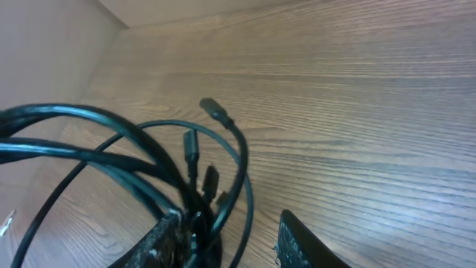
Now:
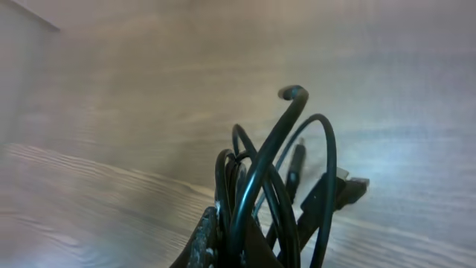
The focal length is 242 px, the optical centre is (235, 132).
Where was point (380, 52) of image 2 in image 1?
out of view
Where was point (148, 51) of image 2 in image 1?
[205, 53]
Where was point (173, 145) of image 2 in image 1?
[215, 151]
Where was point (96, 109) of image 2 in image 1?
[146, 104]
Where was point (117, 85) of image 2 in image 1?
[169, 83]
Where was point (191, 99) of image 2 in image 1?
[242, 105]
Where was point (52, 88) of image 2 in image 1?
[111, 80]
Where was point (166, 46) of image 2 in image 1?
[224, 49]
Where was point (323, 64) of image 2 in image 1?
[403, 84]
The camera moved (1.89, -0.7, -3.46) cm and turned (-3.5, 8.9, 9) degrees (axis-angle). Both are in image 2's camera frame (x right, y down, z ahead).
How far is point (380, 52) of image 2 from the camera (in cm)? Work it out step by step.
Match in image 1: out of view, so can't triangulate
Depth ~ 32.4 cm
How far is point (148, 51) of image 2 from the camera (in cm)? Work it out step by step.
Match in image 1: (205, 53)
Lens distortion: small
With the camera's turn undone = (205, 53) rotated by (3.5, -8.9, -9) degrees = (151, 42)
Parallax in y = 42 - 51 = -9 px, too small to triangulate
Depth ~ 54.5 cm
